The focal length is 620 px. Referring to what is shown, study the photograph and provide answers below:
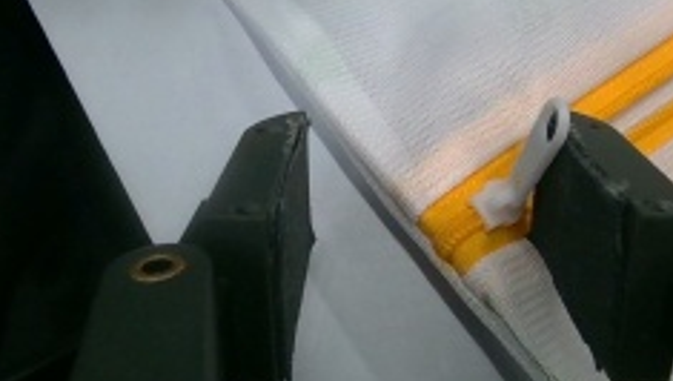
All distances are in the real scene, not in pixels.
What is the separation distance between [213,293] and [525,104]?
0.076 m

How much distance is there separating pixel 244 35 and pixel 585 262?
0.281 ft

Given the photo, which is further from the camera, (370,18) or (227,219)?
(370,18)

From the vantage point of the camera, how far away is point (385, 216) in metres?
0.113

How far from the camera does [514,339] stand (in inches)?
3.98

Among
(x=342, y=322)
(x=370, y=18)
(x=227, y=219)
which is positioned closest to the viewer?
(x=227, y=219)

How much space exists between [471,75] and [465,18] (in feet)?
0.046

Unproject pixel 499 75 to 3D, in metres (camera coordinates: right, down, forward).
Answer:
(0.032, -0.023, 0.120)

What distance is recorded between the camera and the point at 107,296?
65 millimetres

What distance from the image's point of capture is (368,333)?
0.106 m

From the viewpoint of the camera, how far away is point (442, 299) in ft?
0.348

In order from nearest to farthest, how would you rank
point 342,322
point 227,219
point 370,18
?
1. point 227,219
2. point 342,322
3. point 370,18

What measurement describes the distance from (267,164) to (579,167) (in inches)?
1.57

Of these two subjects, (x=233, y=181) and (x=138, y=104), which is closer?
(x=233, y=181)

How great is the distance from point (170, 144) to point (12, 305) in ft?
0.234

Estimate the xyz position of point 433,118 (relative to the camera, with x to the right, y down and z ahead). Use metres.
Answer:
(0.019, -0.014, 0.118)

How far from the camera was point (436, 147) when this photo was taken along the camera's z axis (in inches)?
4.52

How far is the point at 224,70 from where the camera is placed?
0.130 meters

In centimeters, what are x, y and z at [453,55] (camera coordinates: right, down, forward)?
(2.4, -2.7, 12.3)

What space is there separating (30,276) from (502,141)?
0.125 metres

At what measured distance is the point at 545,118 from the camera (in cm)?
8.7

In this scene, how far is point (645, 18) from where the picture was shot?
12.0 centimetres
